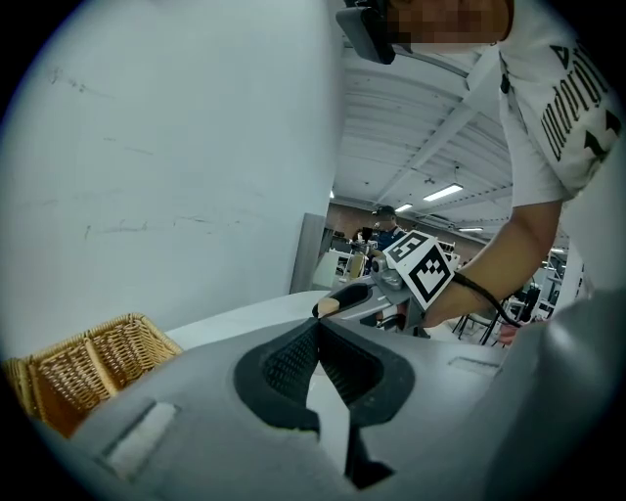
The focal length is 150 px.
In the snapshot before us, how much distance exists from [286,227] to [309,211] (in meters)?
0.381

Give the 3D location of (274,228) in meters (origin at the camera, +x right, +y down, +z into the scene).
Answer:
(-0.152, -0.077, 0.556)

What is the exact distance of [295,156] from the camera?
22.25 inches

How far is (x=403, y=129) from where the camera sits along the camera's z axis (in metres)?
1.532

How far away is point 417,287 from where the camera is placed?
17.7 cm

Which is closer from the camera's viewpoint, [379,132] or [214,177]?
[214,177]

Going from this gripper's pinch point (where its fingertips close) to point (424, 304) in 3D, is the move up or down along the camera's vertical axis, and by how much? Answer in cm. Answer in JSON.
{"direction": "down", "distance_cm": 2.8}

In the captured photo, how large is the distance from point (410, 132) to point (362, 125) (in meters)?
0.697

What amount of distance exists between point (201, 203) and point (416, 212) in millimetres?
5595

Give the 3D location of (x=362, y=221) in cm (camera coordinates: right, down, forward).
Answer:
(154.2, -84.5, 450.0)

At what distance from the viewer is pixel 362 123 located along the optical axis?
5.543 ft

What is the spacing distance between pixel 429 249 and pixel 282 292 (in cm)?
75.8

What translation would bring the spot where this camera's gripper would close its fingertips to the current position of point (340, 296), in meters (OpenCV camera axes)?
(0.039, 0.029, 0.136)

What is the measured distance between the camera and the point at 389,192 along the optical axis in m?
3.471

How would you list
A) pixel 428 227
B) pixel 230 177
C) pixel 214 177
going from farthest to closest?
pixel 428 227, pixel 230 177, pixel 214 177

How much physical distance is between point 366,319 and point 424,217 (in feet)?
18.390

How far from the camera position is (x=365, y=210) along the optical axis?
4.441 meters

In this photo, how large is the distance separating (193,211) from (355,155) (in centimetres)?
318.3

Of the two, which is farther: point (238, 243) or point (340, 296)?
point (238, 243)

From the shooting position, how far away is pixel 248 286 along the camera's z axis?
0.471 m

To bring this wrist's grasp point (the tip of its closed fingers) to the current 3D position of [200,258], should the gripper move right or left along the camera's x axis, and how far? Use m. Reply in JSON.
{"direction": "left", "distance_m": 0.240}

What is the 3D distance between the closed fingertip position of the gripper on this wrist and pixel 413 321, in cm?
16.6

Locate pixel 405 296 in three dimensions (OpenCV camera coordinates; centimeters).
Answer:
(12.8, 6.8, 18.1)

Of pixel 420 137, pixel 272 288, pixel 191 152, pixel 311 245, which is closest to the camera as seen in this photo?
pixel 191 152

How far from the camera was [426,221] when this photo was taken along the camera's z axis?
14.068 ft

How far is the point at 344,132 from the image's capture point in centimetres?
200.4

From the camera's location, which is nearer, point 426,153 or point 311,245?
point 311,245
